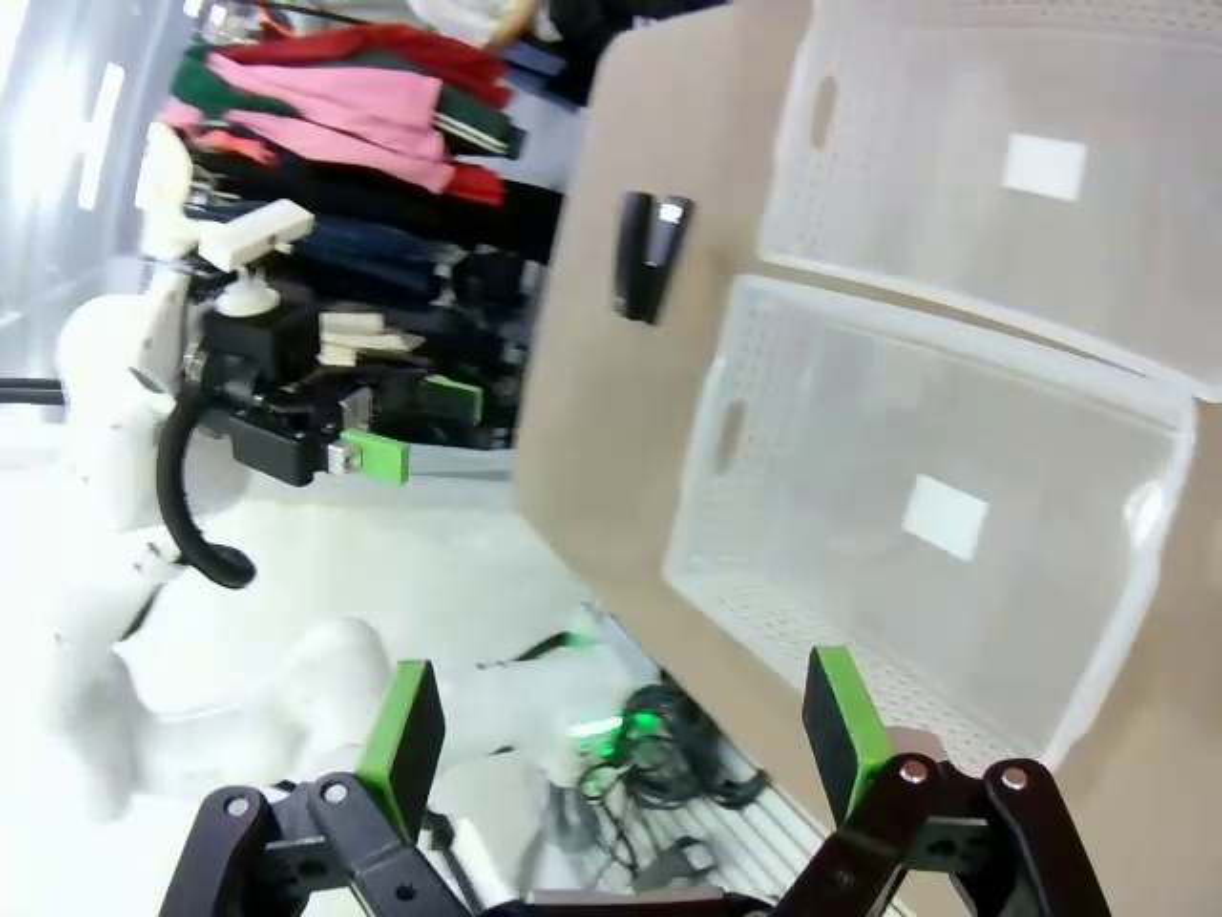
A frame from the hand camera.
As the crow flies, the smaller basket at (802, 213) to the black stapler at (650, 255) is 9in.
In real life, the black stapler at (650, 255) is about 5in long.
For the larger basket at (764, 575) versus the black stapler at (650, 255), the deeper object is the black stapler.
